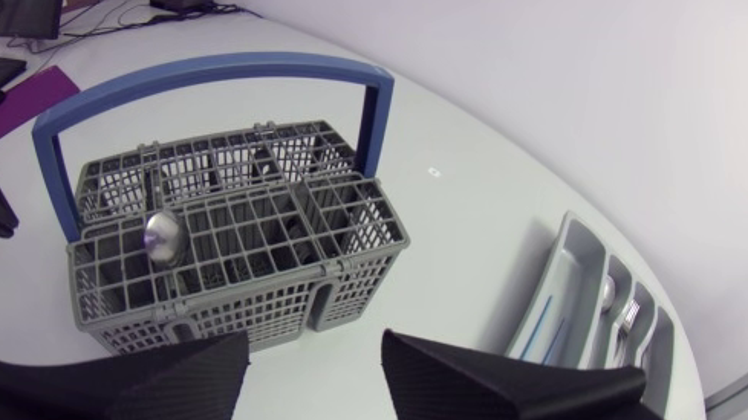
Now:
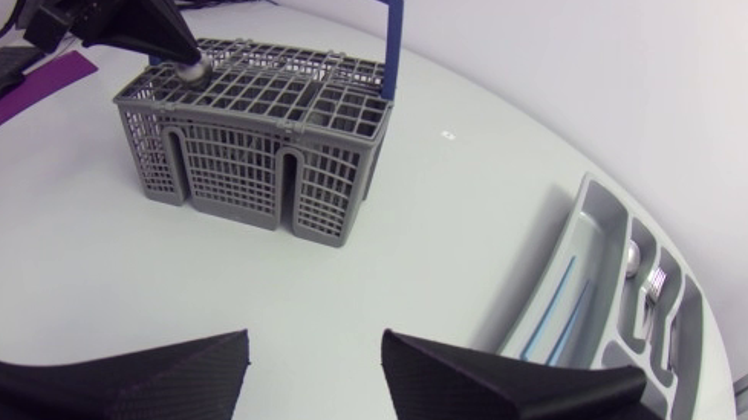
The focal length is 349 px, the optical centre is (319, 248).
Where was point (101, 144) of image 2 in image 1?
hidden
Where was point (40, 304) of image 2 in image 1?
[46, 361]
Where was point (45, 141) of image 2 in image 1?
[30, 175]
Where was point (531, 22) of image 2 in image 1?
[520, 49]
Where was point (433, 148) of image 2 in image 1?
[420, 188]
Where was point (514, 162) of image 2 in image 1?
[497, 197]
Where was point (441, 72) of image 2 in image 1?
[426, 97]
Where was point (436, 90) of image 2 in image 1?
[422, 119]
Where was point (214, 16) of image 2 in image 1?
[197, 30]
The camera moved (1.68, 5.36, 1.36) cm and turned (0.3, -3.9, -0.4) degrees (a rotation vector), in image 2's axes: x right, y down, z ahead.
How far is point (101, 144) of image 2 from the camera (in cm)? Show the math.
Same point in image 1: hidden, so can't triangulate
Depth ≈ 37.9 cm
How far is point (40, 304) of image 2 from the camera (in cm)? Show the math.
Same point in image 1: (46, 361)
Lens distortion: too large to triangulate
Depth ≈ 24.0 cm
